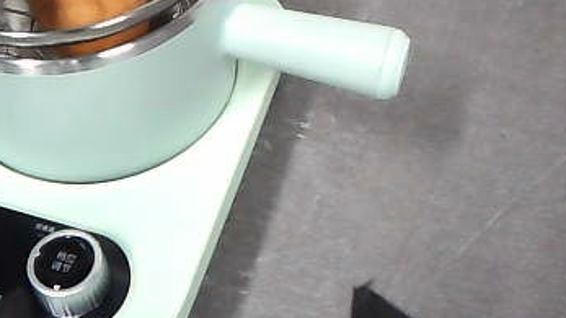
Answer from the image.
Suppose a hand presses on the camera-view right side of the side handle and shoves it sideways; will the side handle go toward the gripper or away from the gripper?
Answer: toward the gripper
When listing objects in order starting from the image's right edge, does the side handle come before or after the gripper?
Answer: before
